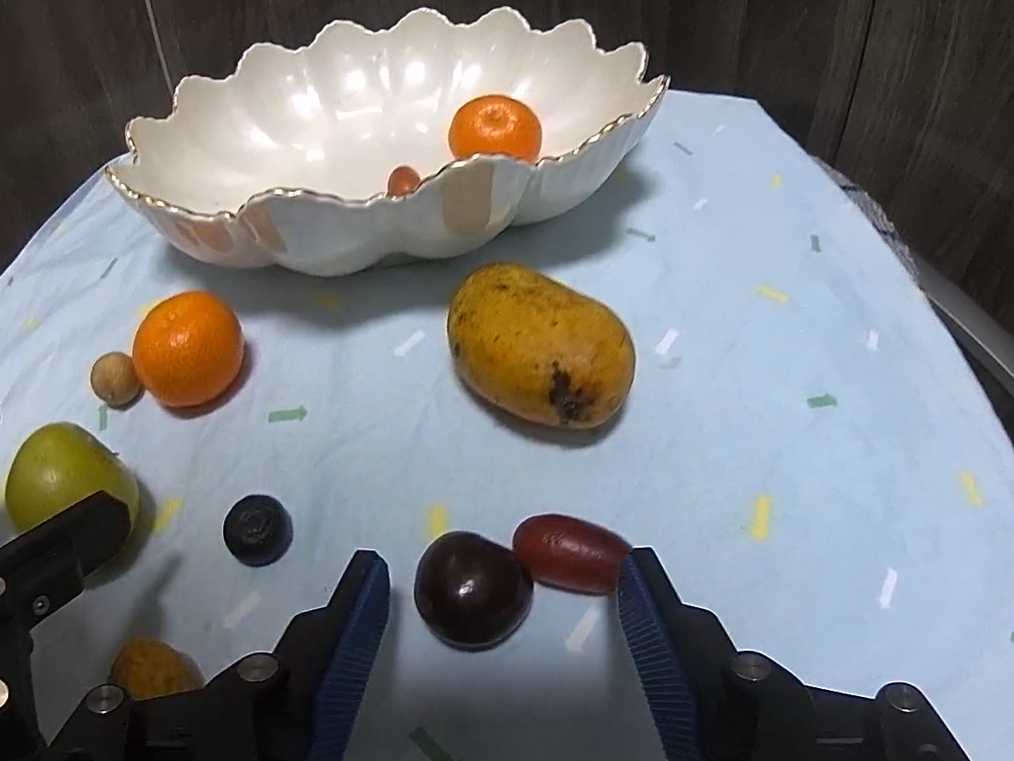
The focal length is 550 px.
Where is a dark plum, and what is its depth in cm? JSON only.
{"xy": [473, 588], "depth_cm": 12.2}
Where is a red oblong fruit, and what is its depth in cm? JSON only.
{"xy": [570, 552], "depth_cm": 13.4}
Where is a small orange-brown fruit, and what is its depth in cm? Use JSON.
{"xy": [152, 668], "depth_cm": 10.7}
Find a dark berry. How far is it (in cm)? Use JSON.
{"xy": [259, 532], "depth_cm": 14.4}
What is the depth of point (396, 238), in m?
0.182
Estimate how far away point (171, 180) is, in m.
0.229
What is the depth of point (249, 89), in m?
0.286
